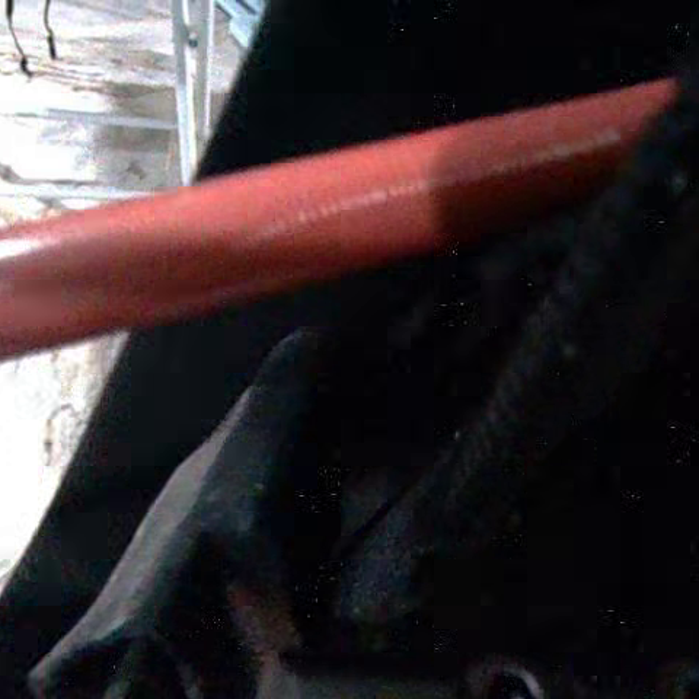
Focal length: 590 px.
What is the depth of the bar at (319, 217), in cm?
6.8
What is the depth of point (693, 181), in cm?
7.0
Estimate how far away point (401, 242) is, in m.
0.065
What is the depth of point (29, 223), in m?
0.064
